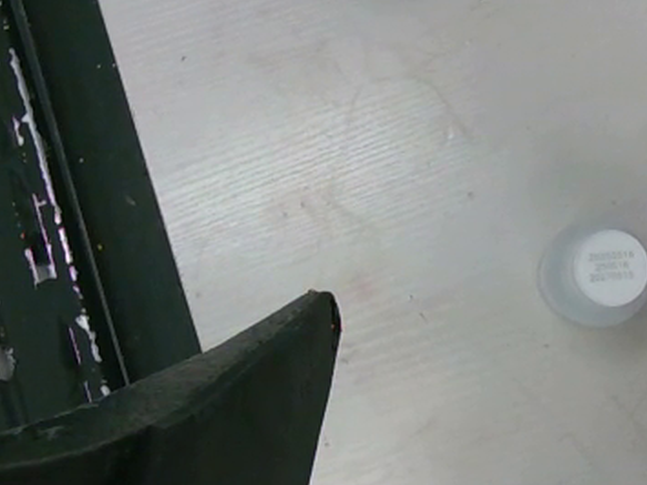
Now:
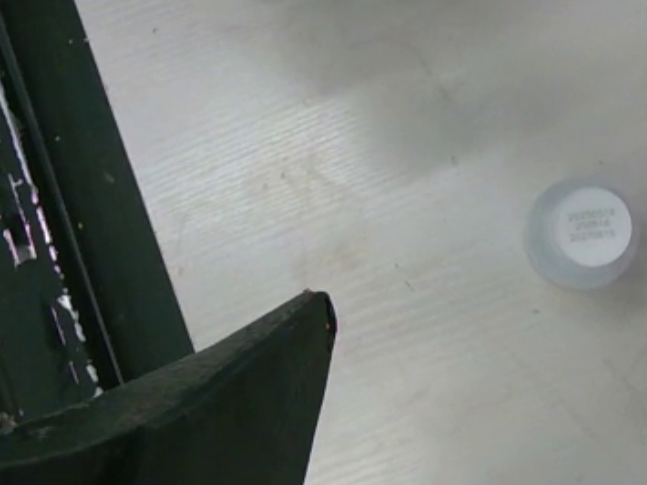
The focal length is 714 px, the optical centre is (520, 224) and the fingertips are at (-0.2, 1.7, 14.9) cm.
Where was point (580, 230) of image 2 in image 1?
[599, 271]
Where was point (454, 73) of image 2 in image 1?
[474, 112]
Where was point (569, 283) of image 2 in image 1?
[584, 321]
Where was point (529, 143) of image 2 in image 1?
[544, 181]
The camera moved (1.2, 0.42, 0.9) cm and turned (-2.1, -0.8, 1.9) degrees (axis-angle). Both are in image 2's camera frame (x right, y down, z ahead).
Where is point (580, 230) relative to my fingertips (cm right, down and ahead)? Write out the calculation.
In image 1: (599, 271)
Lens distortion: small
With the camera's turn undone = (599, 271) rotated by (2.1, 0.8, -1.9) degrees = (610, 242)
Shift in x = 610 - 580 = 30 px
Pixels from centre = 610 - 520 = 90 px
Depth = (focal length * move right - pixels from centre * move ahead) / shift = (714 * 1.2 - 90 * 0.9) / 30 = (856.8 - 81) / 30 = 775.8 / 30 = 25.9 cm
Right of the camera = (x - centre x) * depth / focal length = (580 - 520) * 25.9 / 714 = 2.2 cm
Down from the camera = (y - centre y) * depth / focal length = (230 - 224) * 25.9 / 714 = 0.2 cm
From the fingertips = (right, down, depth) - fingertips = (2.2, 0.2, 25.9) - (-0.2, 1.7, 14.9) = (2.4, -1.5, 11.0) cm
Is that point where the fingertips would close? no
